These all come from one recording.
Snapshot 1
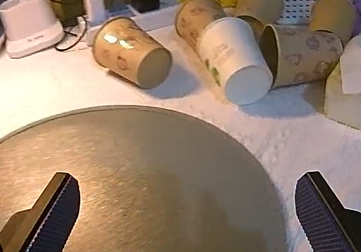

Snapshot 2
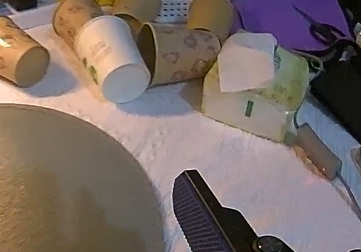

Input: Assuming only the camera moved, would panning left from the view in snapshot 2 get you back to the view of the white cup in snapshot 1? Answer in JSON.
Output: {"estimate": "yes"}
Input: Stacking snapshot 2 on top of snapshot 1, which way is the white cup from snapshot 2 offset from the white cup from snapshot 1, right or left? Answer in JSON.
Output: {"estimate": "left"}
